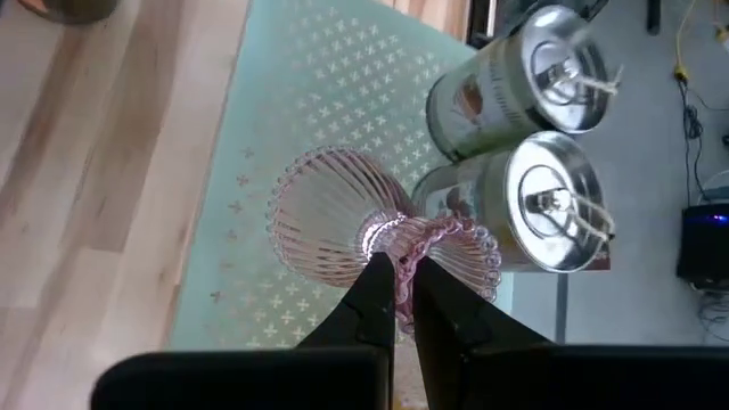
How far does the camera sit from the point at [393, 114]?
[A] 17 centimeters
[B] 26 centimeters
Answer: [B]
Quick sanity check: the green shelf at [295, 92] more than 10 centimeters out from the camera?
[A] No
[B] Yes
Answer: [B]
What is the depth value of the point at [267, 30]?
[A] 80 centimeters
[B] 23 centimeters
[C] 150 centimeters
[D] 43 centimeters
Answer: [B]
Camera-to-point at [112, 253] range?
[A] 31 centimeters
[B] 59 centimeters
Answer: [A]
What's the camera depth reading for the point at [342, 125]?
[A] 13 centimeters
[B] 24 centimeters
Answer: [B]
